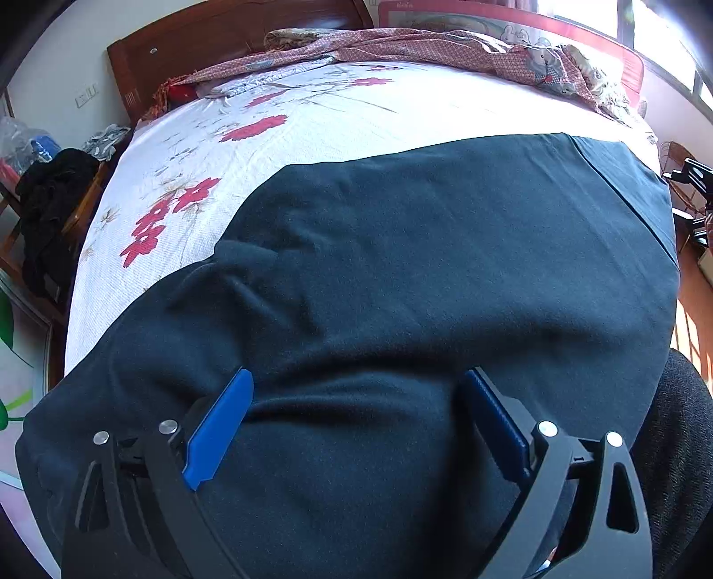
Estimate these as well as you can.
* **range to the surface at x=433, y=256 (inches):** 5.2
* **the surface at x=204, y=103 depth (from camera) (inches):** 24.6
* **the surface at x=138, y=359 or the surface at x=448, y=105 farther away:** surface at x=448, y=105
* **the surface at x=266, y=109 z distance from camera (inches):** 15.3
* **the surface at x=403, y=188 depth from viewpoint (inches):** 6.4
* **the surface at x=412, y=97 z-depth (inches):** 13.7
